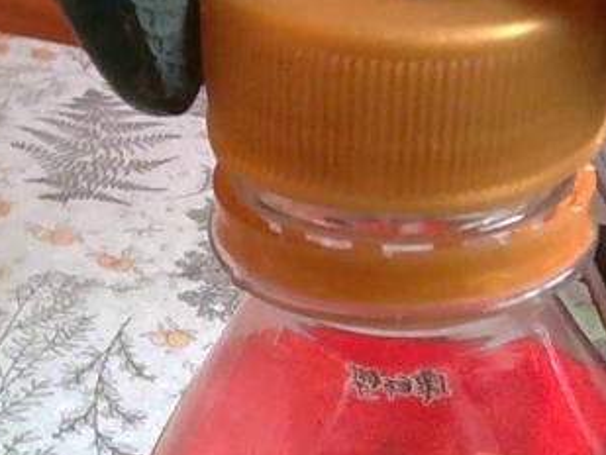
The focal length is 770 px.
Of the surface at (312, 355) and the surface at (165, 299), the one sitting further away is the surface at (165, 299).
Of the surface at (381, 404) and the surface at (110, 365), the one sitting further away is the surface at (110, 365).
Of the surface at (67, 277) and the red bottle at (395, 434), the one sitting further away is the surface at (67, 277).
